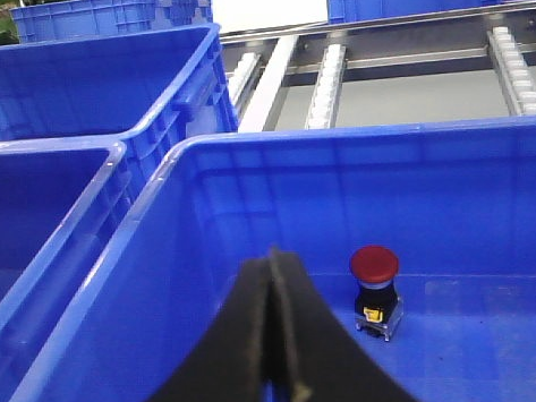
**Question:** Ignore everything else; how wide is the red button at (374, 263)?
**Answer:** Around 3.7 cm, I'd say.

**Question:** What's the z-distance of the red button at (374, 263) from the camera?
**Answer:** Maybe 44.1 cm.

